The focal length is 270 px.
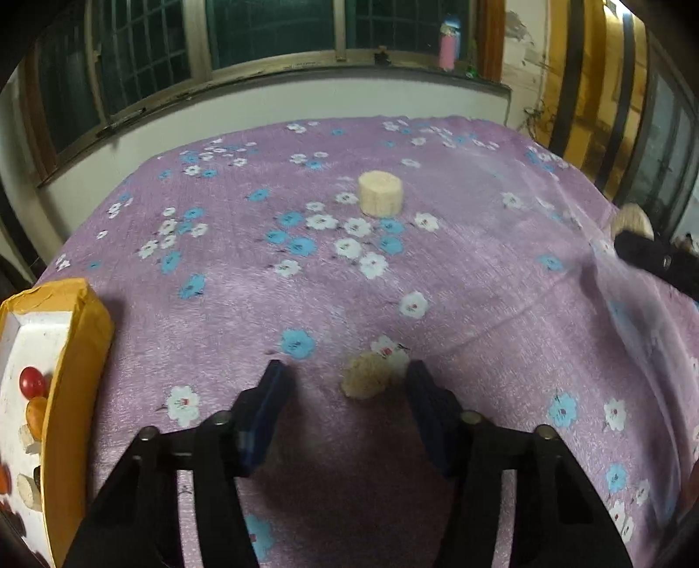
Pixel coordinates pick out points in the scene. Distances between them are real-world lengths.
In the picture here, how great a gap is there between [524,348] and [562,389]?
3.6cm

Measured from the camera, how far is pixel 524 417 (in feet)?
0.340

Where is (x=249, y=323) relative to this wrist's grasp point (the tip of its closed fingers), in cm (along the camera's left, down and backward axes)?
(5.5, -1.9, -1.7)

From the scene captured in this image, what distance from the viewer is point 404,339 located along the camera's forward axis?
0.137 m

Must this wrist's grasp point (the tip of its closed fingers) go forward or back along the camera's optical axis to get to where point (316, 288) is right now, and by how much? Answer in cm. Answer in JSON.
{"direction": "forward", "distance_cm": 3.1}

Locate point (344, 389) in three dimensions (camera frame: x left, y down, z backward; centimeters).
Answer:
(0.1, 4.3, -11.7)

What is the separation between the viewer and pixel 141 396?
4.52 inches

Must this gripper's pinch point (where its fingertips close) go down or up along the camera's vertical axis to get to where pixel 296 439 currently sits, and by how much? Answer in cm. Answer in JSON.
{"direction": "down", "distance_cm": 2.9}

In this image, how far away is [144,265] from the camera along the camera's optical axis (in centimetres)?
18.8

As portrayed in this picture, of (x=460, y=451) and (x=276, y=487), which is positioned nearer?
(x=460, y=451)

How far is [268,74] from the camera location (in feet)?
2.491

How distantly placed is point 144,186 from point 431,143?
43.0 centimetres

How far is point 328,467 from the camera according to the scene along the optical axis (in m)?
0.097

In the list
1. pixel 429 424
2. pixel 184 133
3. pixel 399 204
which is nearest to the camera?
pixel 429 424

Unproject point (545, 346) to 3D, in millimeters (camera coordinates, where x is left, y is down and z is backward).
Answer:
(-119, 31, -127)

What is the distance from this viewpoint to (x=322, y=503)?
87 millimetres

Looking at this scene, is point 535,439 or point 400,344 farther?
point 400,344

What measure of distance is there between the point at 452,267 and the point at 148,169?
502 millimetres

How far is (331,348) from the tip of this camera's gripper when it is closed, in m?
0.012

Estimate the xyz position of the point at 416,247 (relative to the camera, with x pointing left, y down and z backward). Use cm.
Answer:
(-4.9, -3.4, -18.4)

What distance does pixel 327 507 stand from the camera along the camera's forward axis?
0.280 feet

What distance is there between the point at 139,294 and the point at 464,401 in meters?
0.231

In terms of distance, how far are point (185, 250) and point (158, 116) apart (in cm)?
116.7

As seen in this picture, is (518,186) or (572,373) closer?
(572,373)

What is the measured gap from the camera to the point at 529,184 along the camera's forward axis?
0.248m

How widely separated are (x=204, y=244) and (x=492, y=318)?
21.9 cm

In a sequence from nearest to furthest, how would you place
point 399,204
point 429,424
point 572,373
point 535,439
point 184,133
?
point 535,439, point 429,424, point 572,373, point 399,204, point 184,133
